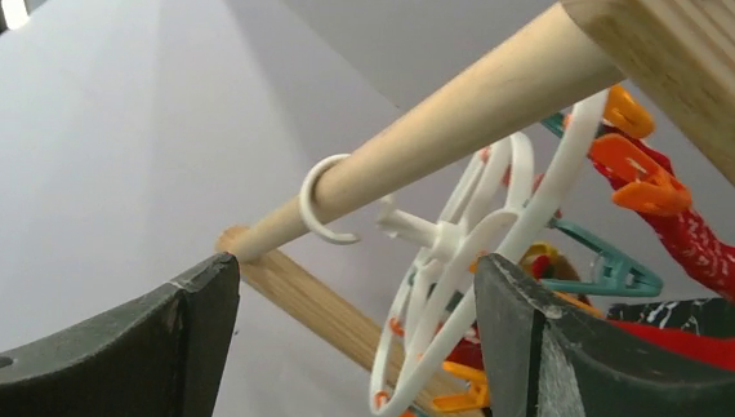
1. How far apart are the spot at pixel (365, 218) and the spot at pixel (450, 252) in real space, point to point?
A: 30.9 cm B: 47.3 cm
B
2. I'm trying to figure out if the spot at pixel (93, 125) or the spot at pixel (178, 336) is closer to the camera. Which?
A: the spot at pixel (93, 125) B: the spot at pixel (178, 336)
B
3. Of the spot at pixel (506, 292) and the spot at pixel (259, 351), which is a longer way from the camera?
A: the spot at pixel (259, 351) B: the spot at pixel (506, 292)
A
4. Is the spot at pixel (450, 252) farther from the camera than the spot at pixel (365, 218)?
A: Yes B: No
B
